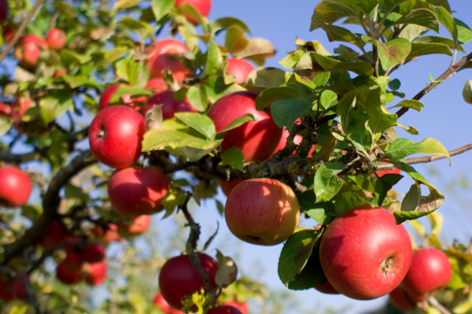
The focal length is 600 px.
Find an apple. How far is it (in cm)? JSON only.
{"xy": [365, 253], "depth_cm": 47.8}
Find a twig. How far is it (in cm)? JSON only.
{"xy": [194, 254], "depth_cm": 61.0}
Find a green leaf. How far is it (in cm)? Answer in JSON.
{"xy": [415, 148], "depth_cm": 46.1}
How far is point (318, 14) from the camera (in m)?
0.497
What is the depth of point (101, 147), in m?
0.638
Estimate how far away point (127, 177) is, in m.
0.662
